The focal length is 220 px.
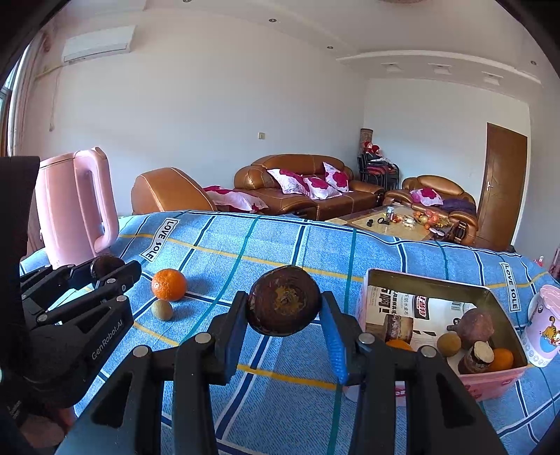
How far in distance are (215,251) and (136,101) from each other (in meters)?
2.250

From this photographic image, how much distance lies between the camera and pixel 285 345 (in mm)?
197

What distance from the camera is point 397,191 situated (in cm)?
303.3

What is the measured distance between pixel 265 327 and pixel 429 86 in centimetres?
479.3

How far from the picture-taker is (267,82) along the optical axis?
228.9 centimetres

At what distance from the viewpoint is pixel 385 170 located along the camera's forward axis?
3334mm

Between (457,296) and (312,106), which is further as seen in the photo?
(312,106)

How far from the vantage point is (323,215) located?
224.3cm

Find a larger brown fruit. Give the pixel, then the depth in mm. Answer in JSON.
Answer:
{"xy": [284, 305], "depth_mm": 105}

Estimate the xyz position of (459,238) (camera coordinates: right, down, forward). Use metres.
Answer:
(2.442, -0.039, 2.217)

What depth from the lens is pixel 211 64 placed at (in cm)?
175.3

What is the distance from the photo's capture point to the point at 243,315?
0.099 metres

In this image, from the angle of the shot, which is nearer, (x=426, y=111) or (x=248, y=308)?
(x=248, y=308)

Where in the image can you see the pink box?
[487,383]

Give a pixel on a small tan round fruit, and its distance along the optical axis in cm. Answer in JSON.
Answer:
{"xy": [449, 345], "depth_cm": 15.5}

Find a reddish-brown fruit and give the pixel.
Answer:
[475, 324]

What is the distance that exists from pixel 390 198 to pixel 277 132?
196.1 cm

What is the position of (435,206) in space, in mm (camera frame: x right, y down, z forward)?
(2287, -514, 2598)

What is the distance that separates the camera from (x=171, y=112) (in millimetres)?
1734

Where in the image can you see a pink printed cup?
(544, 329)

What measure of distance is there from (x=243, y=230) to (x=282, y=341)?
0.191 meters
